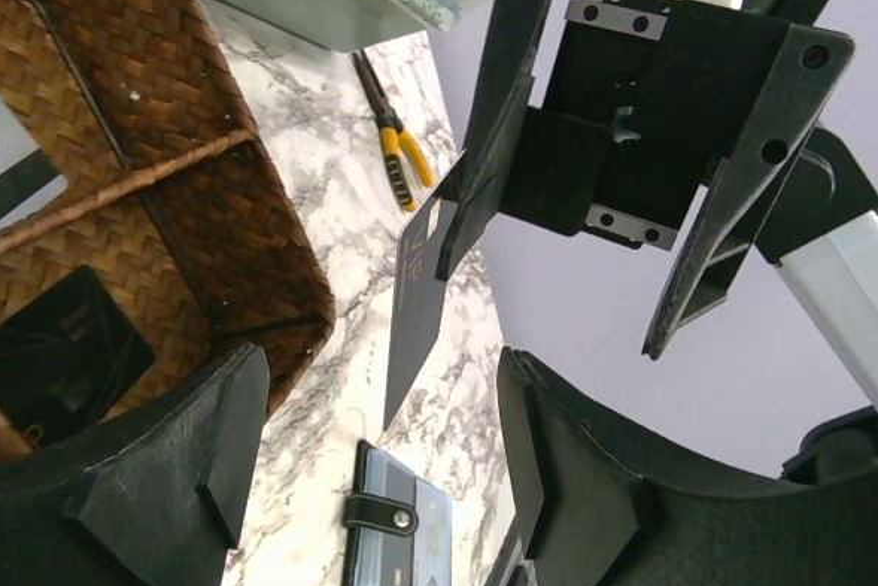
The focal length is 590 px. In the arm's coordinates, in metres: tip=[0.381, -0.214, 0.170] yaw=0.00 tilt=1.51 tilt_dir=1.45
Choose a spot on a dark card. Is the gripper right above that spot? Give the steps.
Dark card: pixel (66, 357)
Going straight down, the gripper lands at: (16, 446)
Error right in the picture: about 0.006 m
Error up in the picture: about 0.037 m
Picture right, in the arm's axes = (cos(yaw), sin(yaw)) = (cos(0.00), sin(0.00)) = (1.000, 0.000)
Picture up, in the arm's axes = (-sin(yaw), cos(yaw)) = (0.000, 1.000)
Move = error right * picture right + error up * picture up = 0.006 * (1.000, 0.000) + 0.037 * (0.000, 1.000) = (0.006, 0.037) m
Target = tip + move = (0.381, -0.214) + (0.006, 0.037) = (0.387, -0.177) m
Length of the move = sqrt(0.006^2 + 0.037^2) = 0.037 m
Lined up (within 0.02 m)? 0.037 >= 0.02, so no
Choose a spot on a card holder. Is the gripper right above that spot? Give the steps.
Card holder: pixel (397, 516)
Going straight down, the gripper lands at: (16, 446)
Error right in the picture: about 0.237 m
Error up in the picture: about 0.014 m, after correcting for the viewing angle (in raw pixels, the point is below the landing spot)
Picture right, in the arm's axes = (cos(yaw), sin(yaw)) = (cos(0.00), sin(0.00)) = (1.000, 0.000)
Picture up, in the arm's axes = (-sin(yaw), cos(yaw)) = (0.000, 1.000)
Move = error right * picture right + error up * picture up = 0.237 * (1.000, 0.000) + 0.014 * (0.000, 1.000) = (0.237, 0.014) m
Target = tip + move = (0.381, -0.214) + (0.237, 0.014) = (0.618, -0.200) m
Length of the move = sqrt(0.237^2 + 0.014^2) = 0.237 m
Lined up (within 0.02 m)? 0.237 >= 0.02, so no
